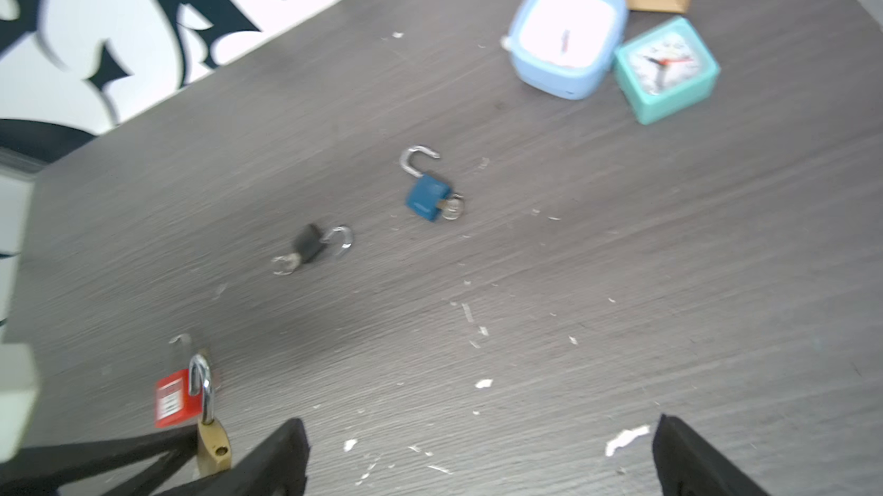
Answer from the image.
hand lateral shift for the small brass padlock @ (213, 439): left by 15.3cm
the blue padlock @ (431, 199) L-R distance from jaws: left by 4.8cm
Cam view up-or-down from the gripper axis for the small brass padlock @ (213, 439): down
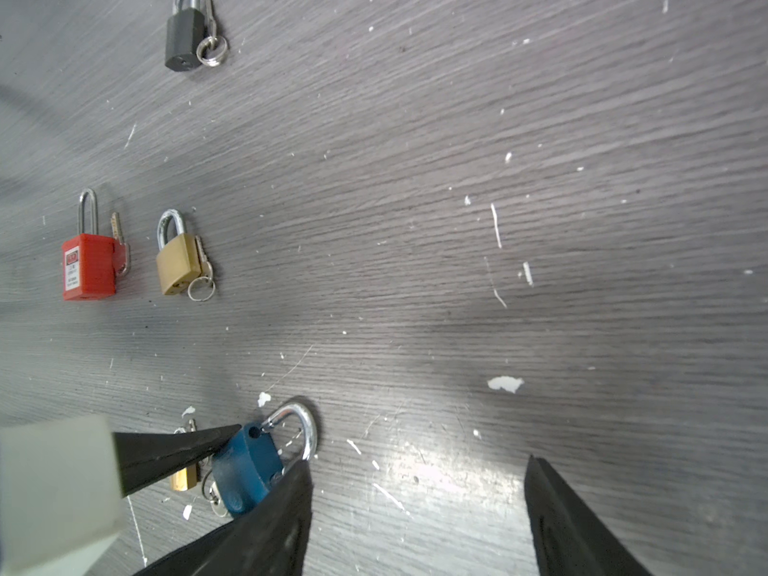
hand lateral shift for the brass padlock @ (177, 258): left by 15.3cm
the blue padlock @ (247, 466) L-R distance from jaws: left by 8.7cm
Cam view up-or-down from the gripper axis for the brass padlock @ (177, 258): up
